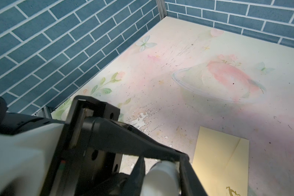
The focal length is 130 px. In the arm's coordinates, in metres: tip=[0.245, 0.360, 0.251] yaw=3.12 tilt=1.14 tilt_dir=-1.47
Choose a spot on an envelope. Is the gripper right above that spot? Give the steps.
Envelope: pixel (220, 156)
Going straight down, the gripper lands at: (159, 162)
Gap right in the image: about 0.081 m
Gap up in the image: about 0.045 m
Image right, in the arm's axes = (cos(yaw), sin(yaw)) = (cos(3.12), sin(3.12)) = (-1.000, 0.022)
Image up, in the arm's axes = (-sin(yaw), cos(yaw)) = (-0.022, -1.000)
Move = gap right * image right + gap up * image up = 0.081 * (-1.000, 0.022) + 0.045 * (-0.022, -1.000) = (-0.082, -0.043) m
Goal = tip + move = (0.245, 0.360) + (-0.082, -0.043) = (0.163, 0.317) m
Distance to move = sqrt((-0.082)^2 + (-0.043)^2) = 0.093 m
Lined up (within 0.02 m)? 0.093 >= 0.02, so no
